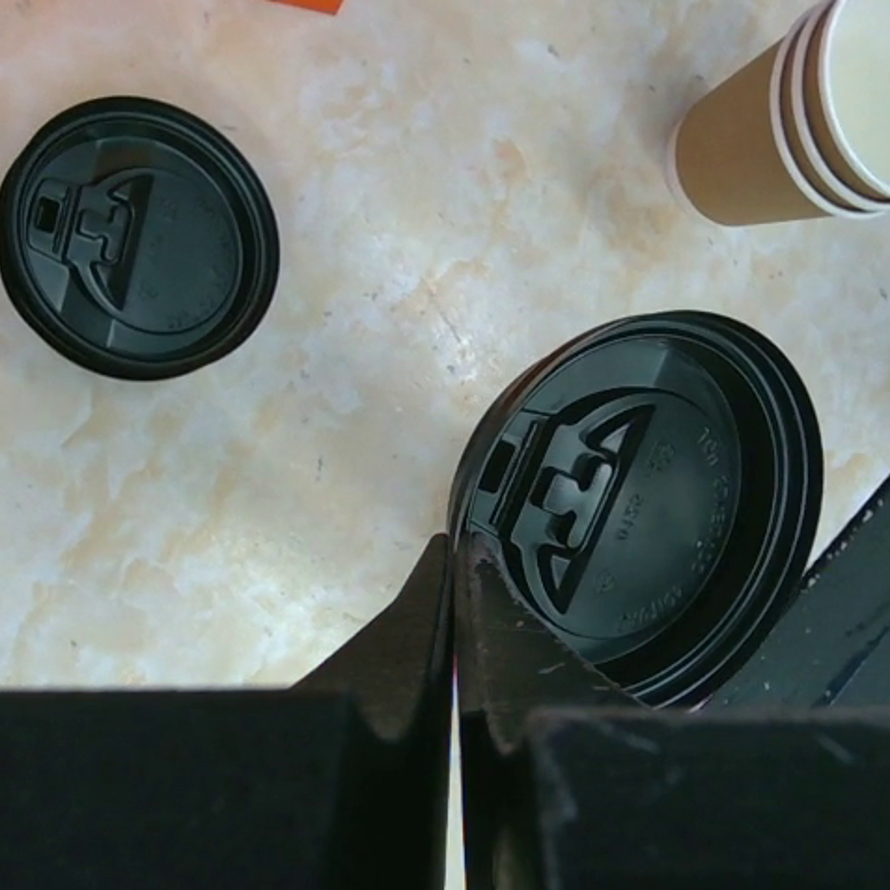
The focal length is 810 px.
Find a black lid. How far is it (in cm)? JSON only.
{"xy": [133, 213], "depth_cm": 28.0}
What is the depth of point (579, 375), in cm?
16.7
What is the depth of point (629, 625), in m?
0.19
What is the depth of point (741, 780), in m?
0.03
